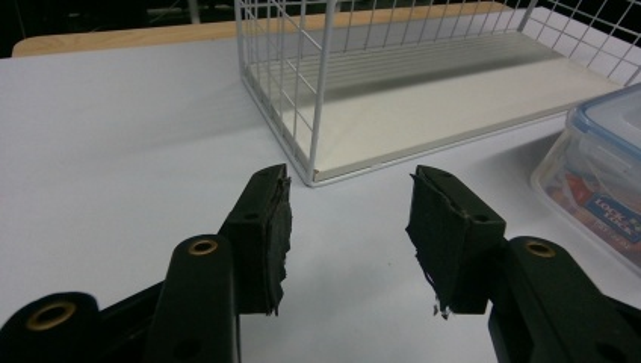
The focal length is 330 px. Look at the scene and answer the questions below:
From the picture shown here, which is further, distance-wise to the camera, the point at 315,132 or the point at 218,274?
the point at 315,132

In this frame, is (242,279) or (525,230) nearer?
(242,279)

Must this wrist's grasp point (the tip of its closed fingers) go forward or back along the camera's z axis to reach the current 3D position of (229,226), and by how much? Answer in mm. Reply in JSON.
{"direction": "back", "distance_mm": 39}

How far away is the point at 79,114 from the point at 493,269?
31.2cm

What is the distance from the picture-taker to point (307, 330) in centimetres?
16.6

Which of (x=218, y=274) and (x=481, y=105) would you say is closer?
(x=218, y=274)

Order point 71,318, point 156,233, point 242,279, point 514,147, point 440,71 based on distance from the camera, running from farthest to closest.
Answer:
point 440,71, point 514,147, point 156,233, point 242,279, point 71,318

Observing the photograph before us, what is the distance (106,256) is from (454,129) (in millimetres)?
266

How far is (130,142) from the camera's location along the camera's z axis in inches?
9.72

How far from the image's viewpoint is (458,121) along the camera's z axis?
0.937ft

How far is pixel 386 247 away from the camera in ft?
0.671

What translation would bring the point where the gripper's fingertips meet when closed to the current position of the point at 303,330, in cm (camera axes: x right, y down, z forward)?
(-1.8, 6.8, 5.2)

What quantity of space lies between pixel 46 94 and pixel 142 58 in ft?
0.306

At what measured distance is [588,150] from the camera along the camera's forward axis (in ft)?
0.689

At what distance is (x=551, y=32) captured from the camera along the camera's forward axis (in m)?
0.480

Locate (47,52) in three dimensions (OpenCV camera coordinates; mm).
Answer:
(-302, -143, 360)

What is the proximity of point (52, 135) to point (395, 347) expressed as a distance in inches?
10.98

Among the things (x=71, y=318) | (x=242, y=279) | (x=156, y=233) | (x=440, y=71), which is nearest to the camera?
(x=71, y=318)

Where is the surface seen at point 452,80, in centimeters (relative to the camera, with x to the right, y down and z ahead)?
(13.5, -10.3, 33.5)

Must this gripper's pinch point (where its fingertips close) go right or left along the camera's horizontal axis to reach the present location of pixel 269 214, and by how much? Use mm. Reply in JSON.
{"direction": "left", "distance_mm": 22}

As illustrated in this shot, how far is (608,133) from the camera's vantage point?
7.85 inches

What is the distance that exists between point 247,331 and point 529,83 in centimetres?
36.6

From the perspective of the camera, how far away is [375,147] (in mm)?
250

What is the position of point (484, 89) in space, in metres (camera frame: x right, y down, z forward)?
(0.165, -0.092, 0.329)

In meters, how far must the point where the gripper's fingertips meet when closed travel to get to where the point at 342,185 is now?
0.124

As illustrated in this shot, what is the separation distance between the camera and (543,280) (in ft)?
0.198

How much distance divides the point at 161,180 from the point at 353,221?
134 millimetres
